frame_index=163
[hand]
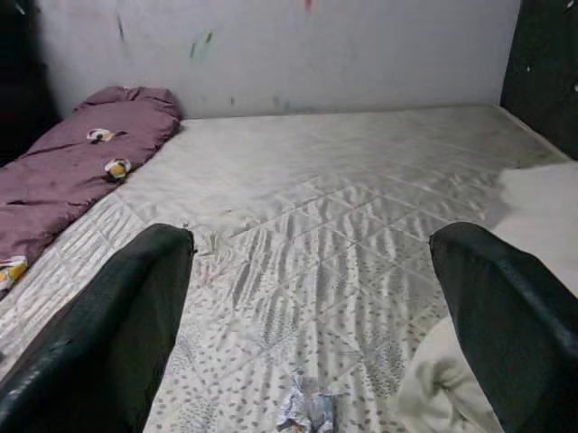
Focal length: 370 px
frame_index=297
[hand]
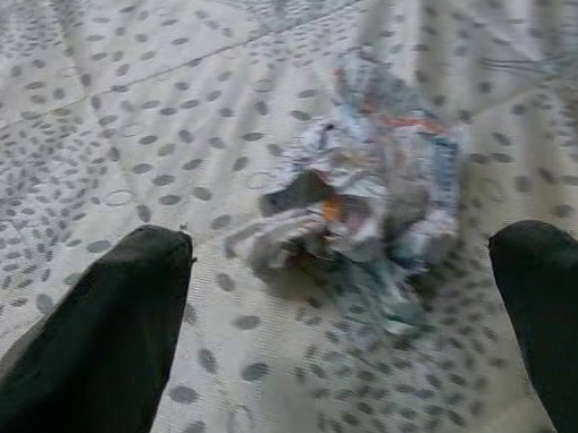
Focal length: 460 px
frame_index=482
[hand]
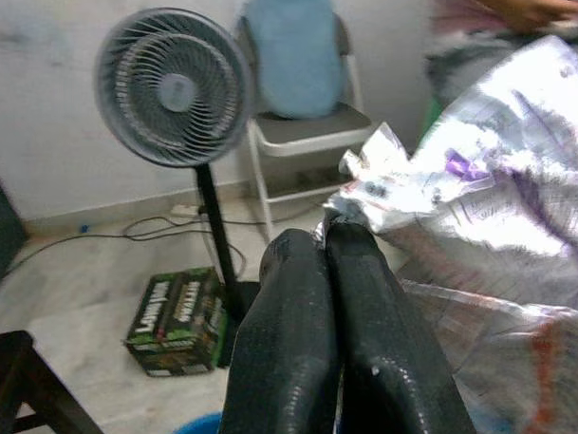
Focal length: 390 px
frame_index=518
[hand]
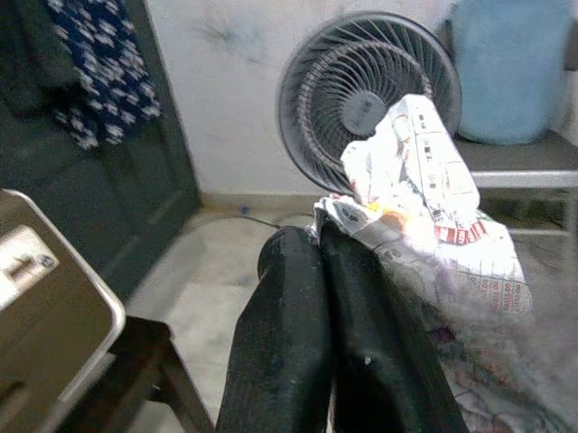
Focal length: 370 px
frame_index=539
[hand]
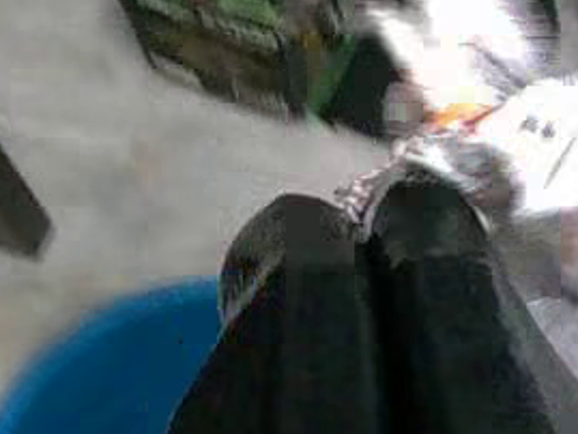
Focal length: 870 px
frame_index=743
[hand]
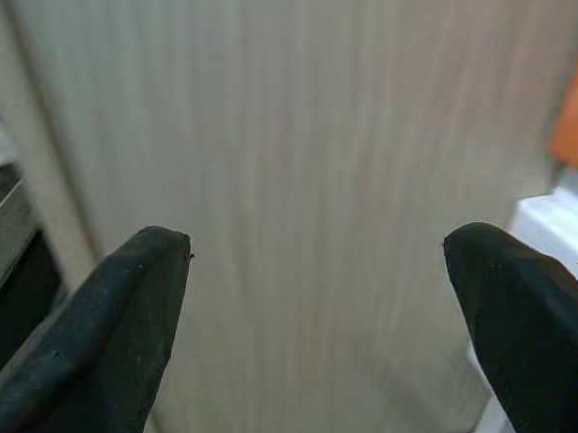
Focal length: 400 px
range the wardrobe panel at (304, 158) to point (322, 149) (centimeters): 0.9
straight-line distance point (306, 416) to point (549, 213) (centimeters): 20.8
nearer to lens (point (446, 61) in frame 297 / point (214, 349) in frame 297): point (214, 349) in frame 297
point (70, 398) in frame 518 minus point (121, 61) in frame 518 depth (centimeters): -64.2
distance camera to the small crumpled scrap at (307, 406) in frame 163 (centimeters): 43.8
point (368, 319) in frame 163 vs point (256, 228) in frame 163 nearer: point (368, 319) in frame 163
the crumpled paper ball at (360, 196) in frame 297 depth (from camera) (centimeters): 13.9
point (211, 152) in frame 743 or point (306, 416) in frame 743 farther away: point (306, 416) in frame 743
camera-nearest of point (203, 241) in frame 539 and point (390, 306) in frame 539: point (390, 306) in frame 539
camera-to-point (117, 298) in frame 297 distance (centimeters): 6.8
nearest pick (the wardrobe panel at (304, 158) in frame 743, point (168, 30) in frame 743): point (168, 30) in frame 743
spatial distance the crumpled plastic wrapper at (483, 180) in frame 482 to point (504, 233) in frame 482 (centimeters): 1.4
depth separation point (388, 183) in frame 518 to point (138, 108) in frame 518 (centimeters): 99.4
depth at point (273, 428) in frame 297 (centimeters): 13.4
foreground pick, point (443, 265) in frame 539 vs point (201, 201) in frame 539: point (443, 265) in frame 539
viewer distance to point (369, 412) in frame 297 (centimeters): 13.4
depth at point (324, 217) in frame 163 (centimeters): 81.1
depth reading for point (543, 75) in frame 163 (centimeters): 104.3
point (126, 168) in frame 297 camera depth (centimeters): 19.0
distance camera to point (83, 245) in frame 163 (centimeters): 80.7
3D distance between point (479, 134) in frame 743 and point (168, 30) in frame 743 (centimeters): 14.2
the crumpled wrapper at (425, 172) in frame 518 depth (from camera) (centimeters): 9.9
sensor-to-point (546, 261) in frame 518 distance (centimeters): 106.7
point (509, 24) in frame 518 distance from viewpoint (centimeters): 93.1
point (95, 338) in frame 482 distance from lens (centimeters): 107.4
